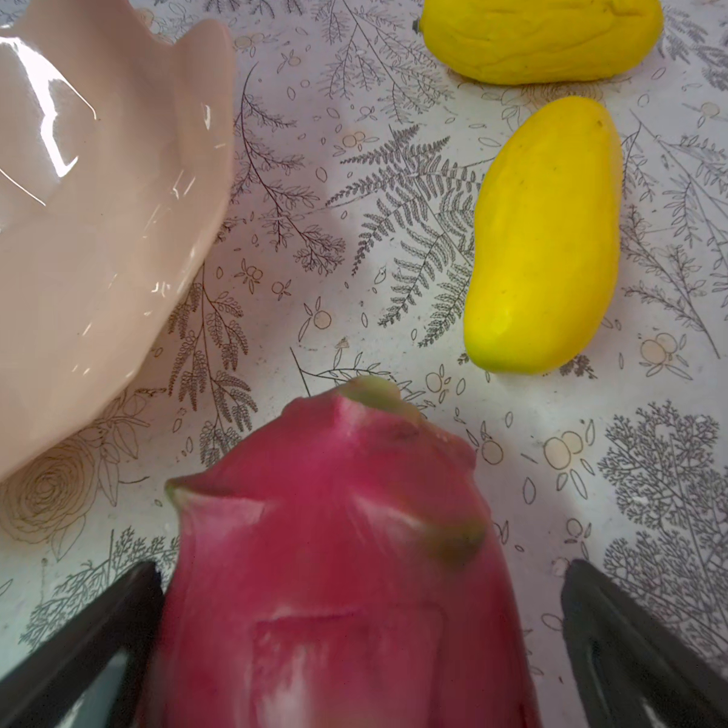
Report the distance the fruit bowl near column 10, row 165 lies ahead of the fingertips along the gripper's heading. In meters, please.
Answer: 0.160
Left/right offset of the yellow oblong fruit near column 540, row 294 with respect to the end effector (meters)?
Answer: right 0.060
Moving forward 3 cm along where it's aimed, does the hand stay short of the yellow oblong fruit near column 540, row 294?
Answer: Yes
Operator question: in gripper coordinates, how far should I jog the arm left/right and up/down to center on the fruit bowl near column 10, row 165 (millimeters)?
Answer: left 171, up 74
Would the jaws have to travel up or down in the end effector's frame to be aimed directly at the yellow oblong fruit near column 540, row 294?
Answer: up
